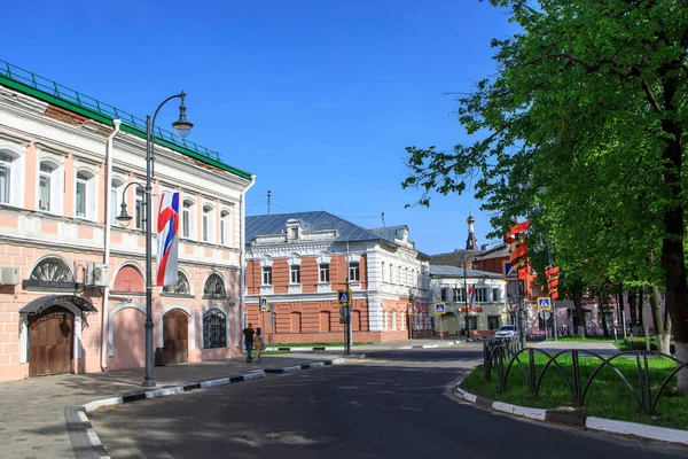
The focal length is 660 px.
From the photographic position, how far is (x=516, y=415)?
11.7 metres

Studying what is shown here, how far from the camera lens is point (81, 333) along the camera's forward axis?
21922 millimetres

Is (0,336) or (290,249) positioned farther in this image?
(290,249)

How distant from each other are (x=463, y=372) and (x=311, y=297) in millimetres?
30996

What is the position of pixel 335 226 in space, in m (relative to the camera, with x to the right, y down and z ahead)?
(-0.71, -0.24, 54.78)

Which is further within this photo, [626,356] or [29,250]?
[29,250]

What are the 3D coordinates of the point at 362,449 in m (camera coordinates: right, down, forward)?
(0.25, 2.90, 8.71)

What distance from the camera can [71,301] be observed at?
21.0 meters

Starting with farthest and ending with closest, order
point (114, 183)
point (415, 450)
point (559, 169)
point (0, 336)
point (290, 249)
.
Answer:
point (290, 249) > point (114, 183) > point (0, 336) > point (559, 169) > point (415, 450)

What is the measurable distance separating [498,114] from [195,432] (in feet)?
25.4

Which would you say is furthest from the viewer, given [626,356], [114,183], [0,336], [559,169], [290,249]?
[290,249]

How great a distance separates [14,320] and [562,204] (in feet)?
51.1

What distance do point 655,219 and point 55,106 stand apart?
17.7 metres

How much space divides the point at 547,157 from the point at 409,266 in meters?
50.2

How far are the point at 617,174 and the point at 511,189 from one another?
2.26 m

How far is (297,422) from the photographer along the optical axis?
1127 centimetres

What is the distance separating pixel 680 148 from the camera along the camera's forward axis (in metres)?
12.4

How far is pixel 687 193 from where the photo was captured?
1093 cm

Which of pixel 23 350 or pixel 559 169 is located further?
pixel 23 350

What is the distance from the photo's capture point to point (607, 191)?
12.7 metres

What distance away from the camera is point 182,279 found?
27.9 metres

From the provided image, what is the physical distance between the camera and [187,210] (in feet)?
93.8

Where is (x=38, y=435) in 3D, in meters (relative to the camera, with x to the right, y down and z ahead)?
(-4.61, 3.11, 9.95)
